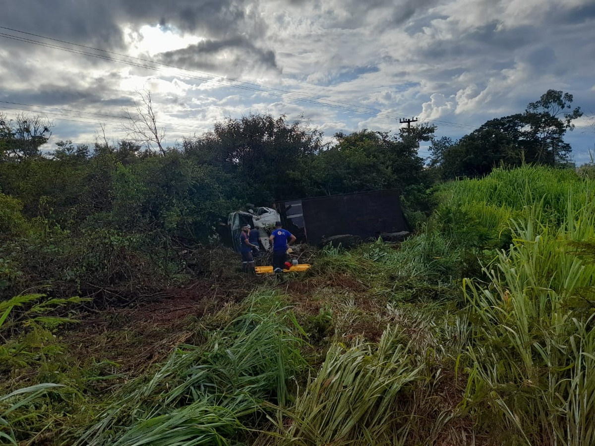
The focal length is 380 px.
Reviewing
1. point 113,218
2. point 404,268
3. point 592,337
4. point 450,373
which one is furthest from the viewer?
point 113,218

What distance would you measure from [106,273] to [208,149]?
8.84 m

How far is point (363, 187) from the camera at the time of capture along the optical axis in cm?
1502

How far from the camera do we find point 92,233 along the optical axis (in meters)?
6.14

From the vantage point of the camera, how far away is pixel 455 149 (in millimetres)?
29562

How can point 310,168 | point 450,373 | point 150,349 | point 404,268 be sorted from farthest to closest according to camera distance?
point 310,168 > point 404,268 > point 150,349 > point 450,373

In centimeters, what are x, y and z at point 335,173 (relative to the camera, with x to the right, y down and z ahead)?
(149, -193, 1474)

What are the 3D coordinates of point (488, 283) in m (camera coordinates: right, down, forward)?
(2.12, 0.67, 4.17)

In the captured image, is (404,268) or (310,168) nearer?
(404,268)

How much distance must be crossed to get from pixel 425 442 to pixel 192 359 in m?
1.65

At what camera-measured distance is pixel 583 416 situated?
1957 mm

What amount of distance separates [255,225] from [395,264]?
5.20 meters

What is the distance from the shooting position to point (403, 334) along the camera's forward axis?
10.9 feet

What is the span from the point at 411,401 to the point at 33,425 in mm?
2272

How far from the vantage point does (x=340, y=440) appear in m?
2.10

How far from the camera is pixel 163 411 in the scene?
89.6 inches

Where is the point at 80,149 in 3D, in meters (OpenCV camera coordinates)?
(-11.09, -3.73, 19.19)

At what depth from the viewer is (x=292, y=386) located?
266cm

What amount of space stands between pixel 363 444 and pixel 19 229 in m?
7.86

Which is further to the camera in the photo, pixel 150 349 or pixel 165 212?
pixel 165 212

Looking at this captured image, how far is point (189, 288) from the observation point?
236 inches

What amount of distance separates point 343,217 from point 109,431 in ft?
29.9

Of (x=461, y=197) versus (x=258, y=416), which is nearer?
(x=258, y=416)
